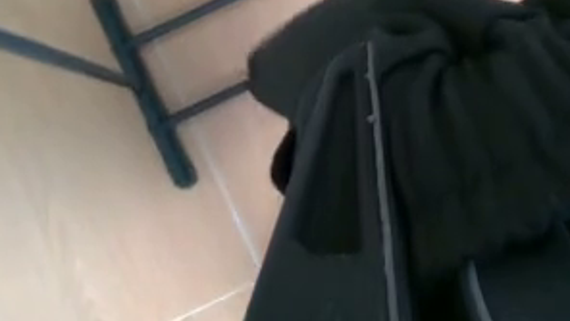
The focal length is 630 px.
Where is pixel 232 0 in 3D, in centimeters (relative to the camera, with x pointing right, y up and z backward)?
(-9.7, 29.9, -115.8)

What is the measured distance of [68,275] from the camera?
3.915 ft

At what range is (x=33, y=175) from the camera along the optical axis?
1.204 metres

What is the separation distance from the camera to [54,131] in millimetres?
1201

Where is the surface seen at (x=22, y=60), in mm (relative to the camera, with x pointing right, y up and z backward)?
(-487, 192, -1213)

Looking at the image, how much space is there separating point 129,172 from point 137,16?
0.288 metres

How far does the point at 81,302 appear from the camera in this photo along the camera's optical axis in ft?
3.904

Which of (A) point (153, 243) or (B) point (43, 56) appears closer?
(B) point (43, 56)

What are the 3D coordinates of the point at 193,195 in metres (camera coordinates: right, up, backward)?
(-0.162, -0.057, -1.172)

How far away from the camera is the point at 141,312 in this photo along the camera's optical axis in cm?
117.9

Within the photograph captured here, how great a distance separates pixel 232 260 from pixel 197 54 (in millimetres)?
379

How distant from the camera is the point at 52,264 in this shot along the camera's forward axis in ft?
3.928

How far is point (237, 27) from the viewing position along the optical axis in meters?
1.165

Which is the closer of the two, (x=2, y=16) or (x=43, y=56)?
(x=43, y=56)

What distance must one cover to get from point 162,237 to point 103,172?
16.2 centimetres

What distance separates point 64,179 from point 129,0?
349mm

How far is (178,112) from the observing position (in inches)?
45.72

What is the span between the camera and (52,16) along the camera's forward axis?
3.930 feet

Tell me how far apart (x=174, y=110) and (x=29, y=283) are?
0.398 m

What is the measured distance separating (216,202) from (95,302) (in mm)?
275
